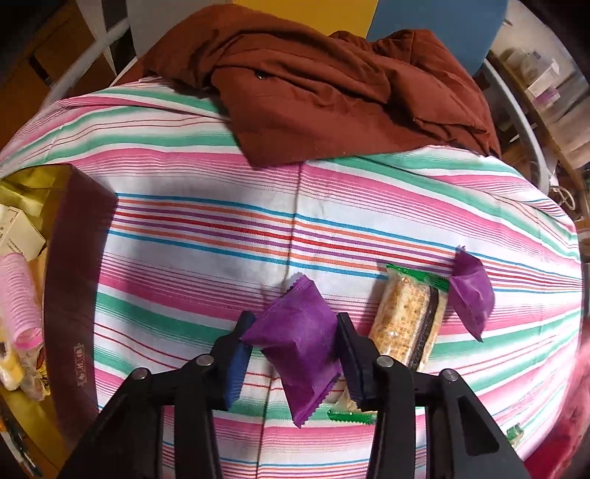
Q: Estimate the real-world distance between the spot at (293,205) and the spot at (221,110).
A: Approx. 99mm
Q: Tell me the distance from the viewpoint to the spot at (226,172).
A: Approx. 139mm
Q: need distance the spot at (210,118) to the spot at (226,172)
A: Approx. 57mm
Q: Please estimate how far the spot at (285,273) lies from the spot at (263,373).
A: Approx. 63mm
Q: Estimate how far from the lens the spot at (210,118) is.
A: Approx. 146mm
Q: distance camera the spot at (263,373)
A: Approx. 124mm
Q: What's the range from the camera to the spot at (293,205)?
A: Approx. 141mm
